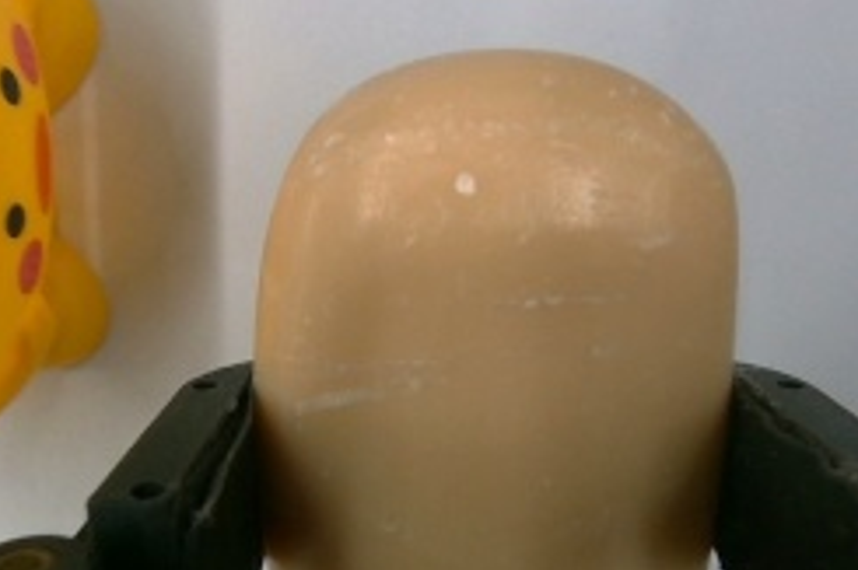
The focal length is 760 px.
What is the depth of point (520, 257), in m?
0.075
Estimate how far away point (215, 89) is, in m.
0.164
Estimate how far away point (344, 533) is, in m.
0.085
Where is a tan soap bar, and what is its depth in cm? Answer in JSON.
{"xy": [495, 312], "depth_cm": 7.6}
